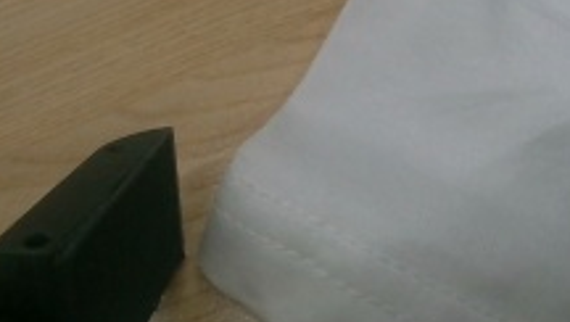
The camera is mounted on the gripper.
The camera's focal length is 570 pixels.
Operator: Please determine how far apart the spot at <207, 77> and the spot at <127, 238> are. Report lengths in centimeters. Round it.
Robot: Best guess: 5 centimeters.
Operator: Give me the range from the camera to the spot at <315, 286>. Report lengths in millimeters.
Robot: Close to 98 millimeters.
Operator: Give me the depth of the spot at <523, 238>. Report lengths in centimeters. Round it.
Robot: I'd estimate 9 centimeters.
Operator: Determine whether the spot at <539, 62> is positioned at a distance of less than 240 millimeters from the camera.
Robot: yes
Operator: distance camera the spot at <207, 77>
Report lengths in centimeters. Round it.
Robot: It's about 12 centimeters away.
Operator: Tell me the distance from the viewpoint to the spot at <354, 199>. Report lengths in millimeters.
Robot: Its depth is about 92 millimeters.
